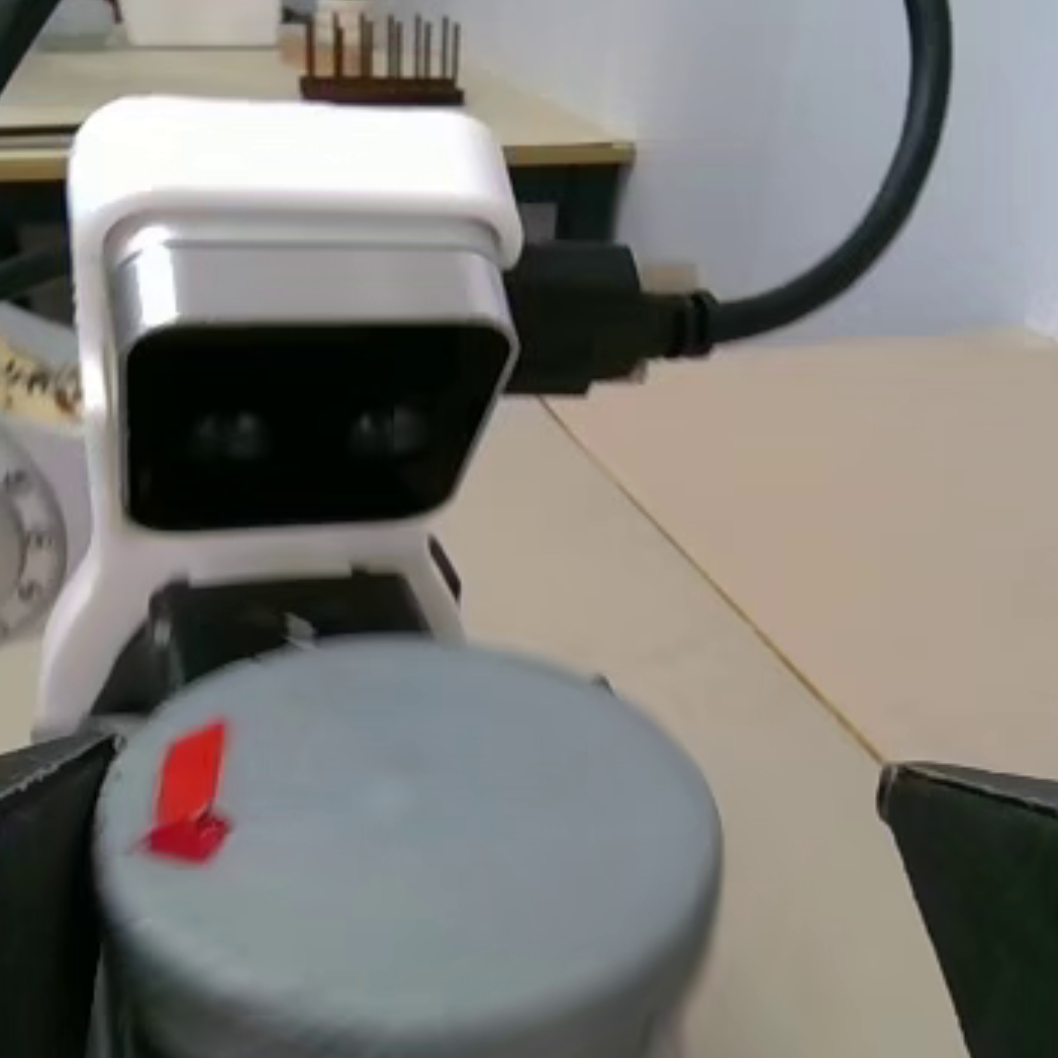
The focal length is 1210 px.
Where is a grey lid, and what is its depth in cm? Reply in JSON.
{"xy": [453, 904], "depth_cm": 7.8}
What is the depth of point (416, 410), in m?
0.137
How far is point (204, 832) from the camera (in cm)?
8.5
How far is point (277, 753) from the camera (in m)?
0.093
